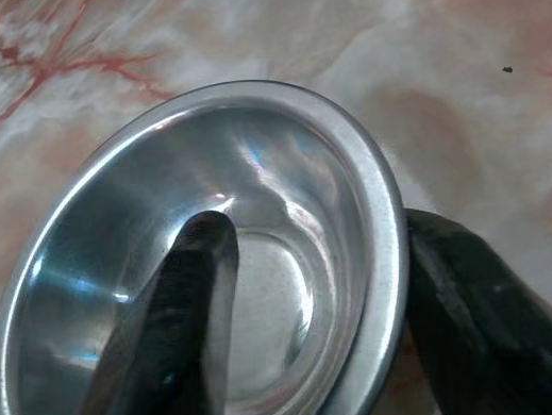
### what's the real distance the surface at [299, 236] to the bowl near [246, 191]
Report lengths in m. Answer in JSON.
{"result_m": 0.024}

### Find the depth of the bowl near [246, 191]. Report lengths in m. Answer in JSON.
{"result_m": 0.143}

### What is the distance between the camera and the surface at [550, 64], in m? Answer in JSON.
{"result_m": 0.139}

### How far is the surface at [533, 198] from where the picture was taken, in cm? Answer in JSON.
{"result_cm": 12.0}

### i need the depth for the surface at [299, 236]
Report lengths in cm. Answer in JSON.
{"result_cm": 13.7}

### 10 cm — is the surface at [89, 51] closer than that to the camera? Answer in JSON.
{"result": false}

